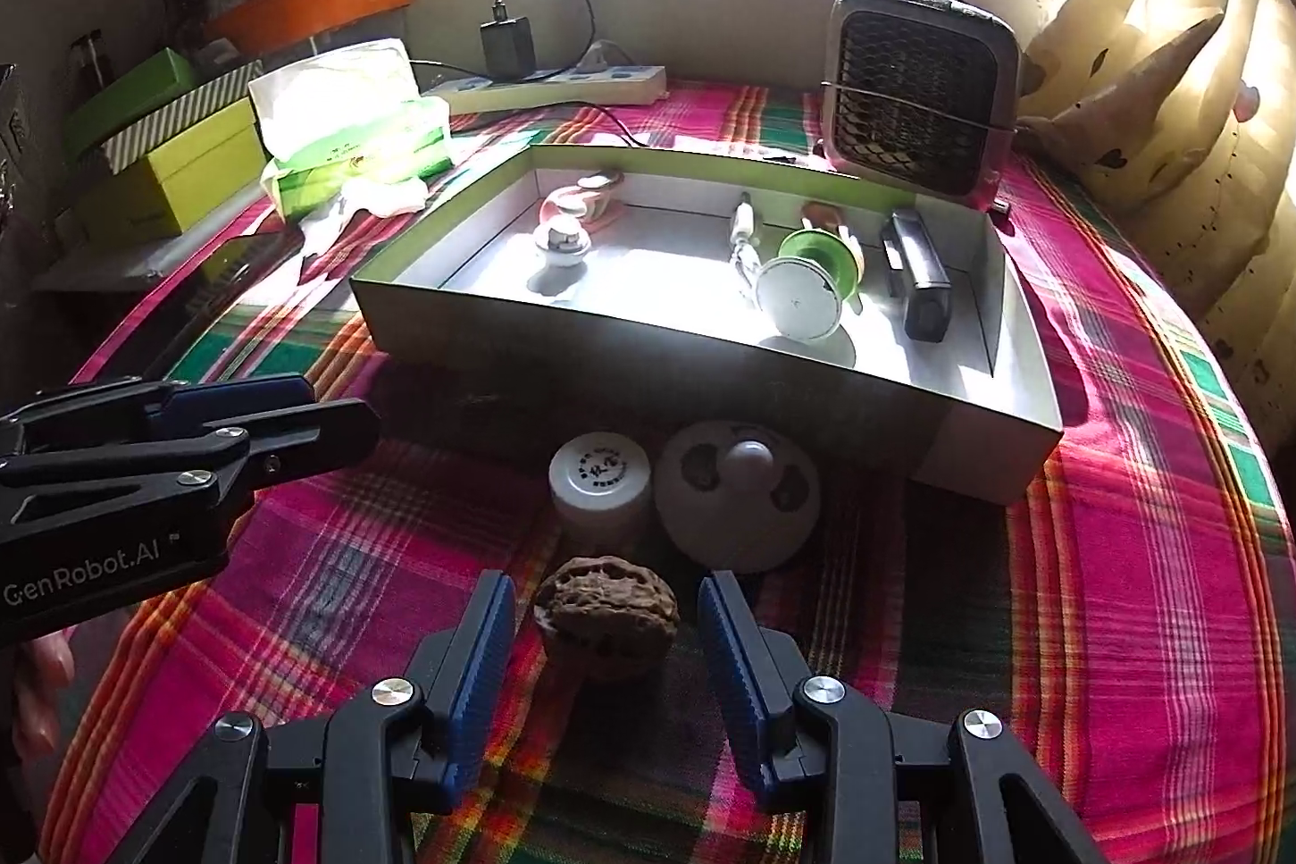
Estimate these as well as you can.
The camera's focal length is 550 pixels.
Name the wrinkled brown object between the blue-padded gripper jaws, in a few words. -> A walnut
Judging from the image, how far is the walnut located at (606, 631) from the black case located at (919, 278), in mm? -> 172 mm
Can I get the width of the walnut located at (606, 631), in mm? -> 31 mm
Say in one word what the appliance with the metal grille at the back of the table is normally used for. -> Heating
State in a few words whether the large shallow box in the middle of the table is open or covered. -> Open, with no lid on
